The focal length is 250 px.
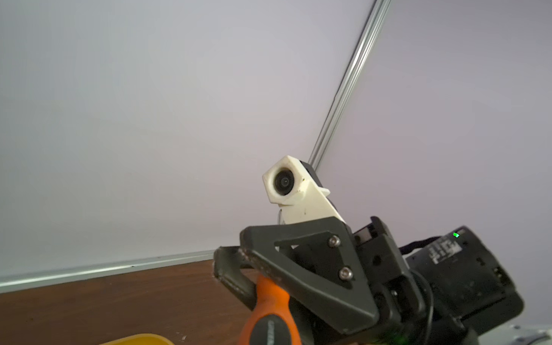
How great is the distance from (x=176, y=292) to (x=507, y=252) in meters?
0.699

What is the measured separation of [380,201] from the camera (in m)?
0.694

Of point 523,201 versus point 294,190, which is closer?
point 294,190

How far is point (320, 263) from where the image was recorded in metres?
0.150

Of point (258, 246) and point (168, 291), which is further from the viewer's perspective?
point (168, 291)

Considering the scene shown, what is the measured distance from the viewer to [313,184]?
20.6 centimetres

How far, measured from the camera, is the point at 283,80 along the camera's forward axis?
0.641m

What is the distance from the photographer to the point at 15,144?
14.56 inches

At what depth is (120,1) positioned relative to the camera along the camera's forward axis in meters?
0.393

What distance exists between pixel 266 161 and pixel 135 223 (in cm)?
35.4

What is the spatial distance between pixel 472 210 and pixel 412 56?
0.361m

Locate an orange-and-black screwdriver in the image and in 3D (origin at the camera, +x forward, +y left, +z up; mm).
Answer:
(268,344), at (77, 2, -53)

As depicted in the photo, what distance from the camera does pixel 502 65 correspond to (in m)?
0.548

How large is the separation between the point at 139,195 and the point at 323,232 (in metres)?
0.481

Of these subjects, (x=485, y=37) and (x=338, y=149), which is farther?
(x=338, y=149)

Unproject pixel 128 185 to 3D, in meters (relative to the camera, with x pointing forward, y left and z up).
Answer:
(0.495, 0.292, -0.027)

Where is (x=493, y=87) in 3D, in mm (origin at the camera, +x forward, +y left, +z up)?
(553, -438, 156)

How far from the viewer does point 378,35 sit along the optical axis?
0.719 meters
